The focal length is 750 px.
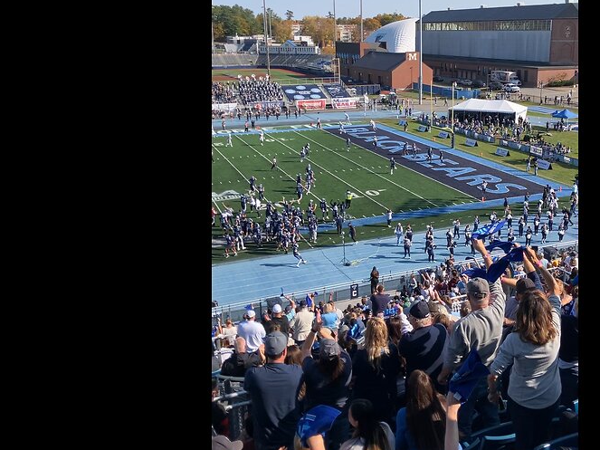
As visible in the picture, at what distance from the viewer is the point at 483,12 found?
47.9m

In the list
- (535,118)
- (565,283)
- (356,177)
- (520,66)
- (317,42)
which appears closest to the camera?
(565,283)

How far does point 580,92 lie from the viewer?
97.0 inches

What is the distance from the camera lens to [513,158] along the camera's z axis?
23136 mm

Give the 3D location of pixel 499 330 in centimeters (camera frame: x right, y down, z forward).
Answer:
(95, 50, 351)

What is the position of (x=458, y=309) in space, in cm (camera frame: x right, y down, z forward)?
(145, 78, 681)

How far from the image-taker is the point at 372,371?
11.4 feet

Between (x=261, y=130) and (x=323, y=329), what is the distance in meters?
24.9

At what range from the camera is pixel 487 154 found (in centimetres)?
2400

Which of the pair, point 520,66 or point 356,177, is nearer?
point 356,177

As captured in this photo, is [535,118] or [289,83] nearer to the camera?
[535,118]

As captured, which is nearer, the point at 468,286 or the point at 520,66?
the point at 468,286

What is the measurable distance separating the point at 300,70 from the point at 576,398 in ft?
173

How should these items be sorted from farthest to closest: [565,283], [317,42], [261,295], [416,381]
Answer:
1. [317,42]
2. [261,295]
3. [565,283]
4. [416,381]

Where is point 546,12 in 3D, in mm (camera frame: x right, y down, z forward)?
(14250, -12390, 41747)

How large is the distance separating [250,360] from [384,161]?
773 inches

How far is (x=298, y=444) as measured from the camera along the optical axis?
3193 millimetres

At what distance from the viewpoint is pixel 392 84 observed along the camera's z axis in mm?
43257

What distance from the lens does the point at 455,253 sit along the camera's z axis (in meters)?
14.5

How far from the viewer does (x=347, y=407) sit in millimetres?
3334

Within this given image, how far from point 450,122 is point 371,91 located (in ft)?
45.3

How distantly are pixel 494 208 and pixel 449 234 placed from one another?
352 cm

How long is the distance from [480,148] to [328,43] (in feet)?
168
